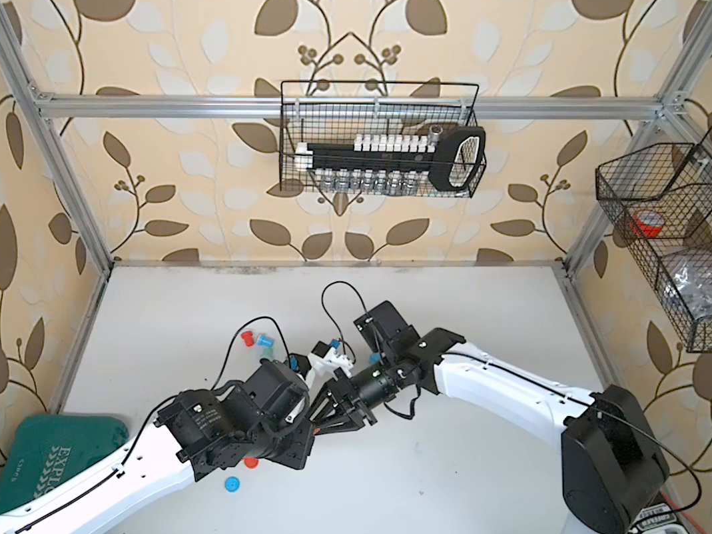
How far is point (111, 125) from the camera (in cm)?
98.0
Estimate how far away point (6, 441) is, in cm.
87.9
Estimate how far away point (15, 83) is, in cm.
88.3
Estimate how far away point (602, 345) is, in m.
1.128
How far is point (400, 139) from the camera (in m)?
0.821
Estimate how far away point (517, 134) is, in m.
0.986
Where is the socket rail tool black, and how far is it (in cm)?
(449, 157), 84.6 cm
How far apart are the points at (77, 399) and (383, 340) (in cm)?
68.1
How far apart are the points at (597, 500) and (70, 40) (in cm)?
103.7
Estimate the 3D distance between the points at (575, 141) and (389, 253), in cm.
46.2
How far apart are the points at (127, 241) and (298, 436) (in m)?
0.794
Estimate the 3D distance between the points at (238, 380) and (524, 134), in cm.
79.5
